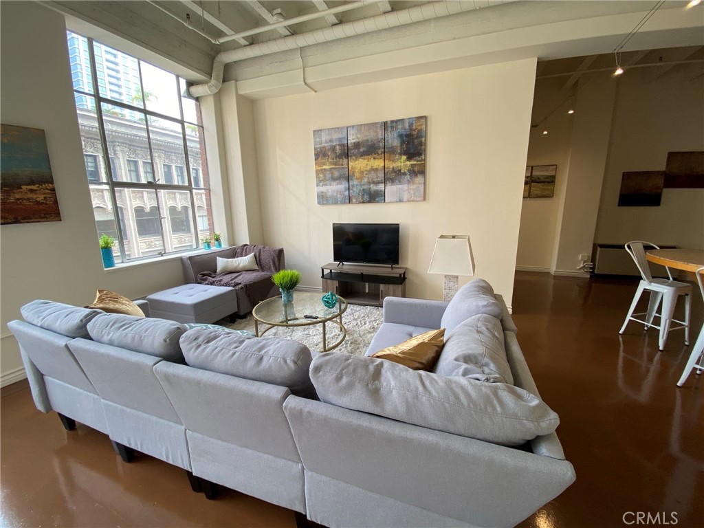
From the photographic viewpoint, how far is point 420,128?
3732 millimetres

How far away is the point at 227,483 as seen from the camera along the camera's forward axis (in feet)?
4.32

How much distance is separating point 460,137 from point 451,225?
3.68 ft

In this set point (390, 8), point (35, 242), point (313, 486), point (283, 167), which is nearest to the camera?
point (313, 486)

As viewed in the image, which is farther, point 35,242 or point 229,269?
point 229,269

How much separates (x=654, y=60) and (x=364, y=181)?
5.01m

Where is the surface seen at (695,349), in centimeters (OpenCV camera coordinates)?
(254, 63, 208)

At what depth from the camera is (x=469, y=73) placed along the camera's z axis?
11.3ft

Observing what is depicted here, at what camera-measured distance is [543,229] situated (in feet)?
18.9

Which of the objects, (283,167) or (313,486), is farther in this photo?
(283,167)

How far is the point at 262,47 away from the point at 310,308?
344cm

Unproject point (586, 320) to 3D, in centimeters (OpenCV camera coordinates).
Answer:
(286, 69, 343)

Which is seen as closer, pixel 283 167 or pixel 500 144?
pixel 500 144

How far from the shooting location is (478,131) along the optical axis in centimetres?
352

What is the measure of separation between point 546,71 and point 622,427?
568 centimetres

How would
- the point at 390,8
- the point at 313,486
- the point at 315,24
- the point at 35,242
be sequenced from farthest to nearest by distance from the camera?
1. the point at 315,24
2. the point at 390,8
3. the point at 35,242
4. the point at 313,486

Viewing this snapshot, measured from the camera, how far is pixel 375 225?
4078 millimetres

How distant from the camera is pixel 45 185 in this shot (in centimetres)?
256

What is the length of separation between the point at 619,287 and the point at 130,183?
24.5 feet

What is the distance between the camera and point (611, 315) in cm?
358

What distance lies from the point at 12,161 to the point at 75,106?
32.8 inches

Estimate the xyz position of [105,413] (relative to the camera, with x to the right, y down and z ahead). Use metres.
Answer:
(-1.38, 0.84, 1.57)

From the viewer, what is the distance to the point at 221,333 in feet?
4.38
